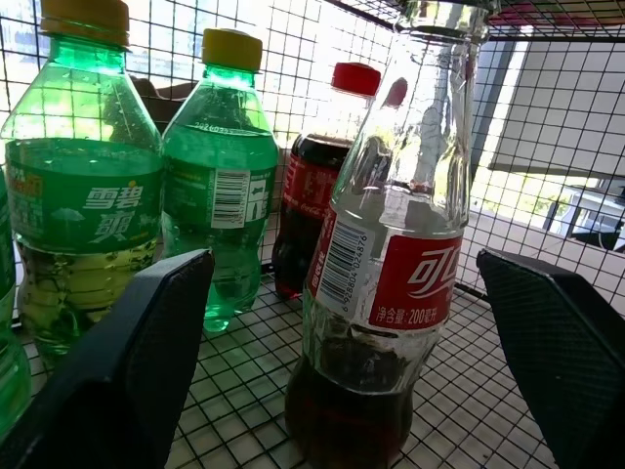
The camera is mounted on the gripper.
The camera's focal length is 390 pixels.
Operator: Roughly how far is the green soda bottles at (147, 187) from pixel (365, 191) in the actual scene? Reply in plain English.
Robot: Straight line: 96 mm.
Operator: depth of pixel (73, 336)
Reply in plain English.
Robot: Roughly 169 mm from the viewpoint.
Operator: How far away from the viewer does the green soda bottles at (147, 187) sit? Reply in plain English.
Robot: 168 mm.
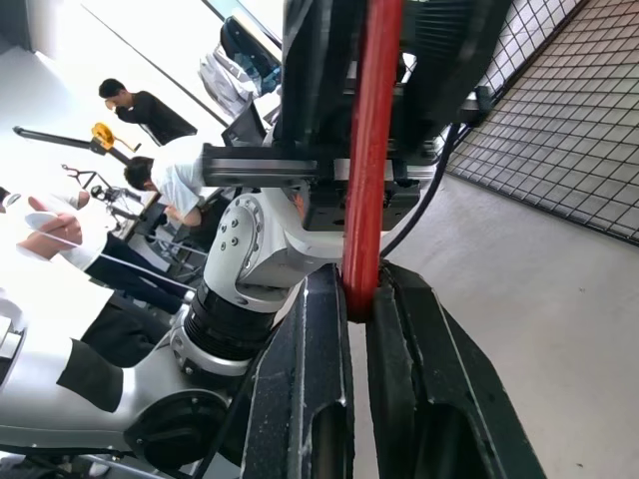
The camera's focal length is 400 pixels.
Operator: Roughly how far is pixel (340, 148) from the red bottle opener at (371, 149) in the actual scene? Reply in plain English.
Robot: Straight line: 44 mm.
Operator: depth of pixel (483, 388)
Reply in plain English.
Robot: Roughly 61 mm from the viewpoint.
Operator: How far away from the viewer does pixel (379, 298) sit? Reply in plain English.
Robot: 77 mm.
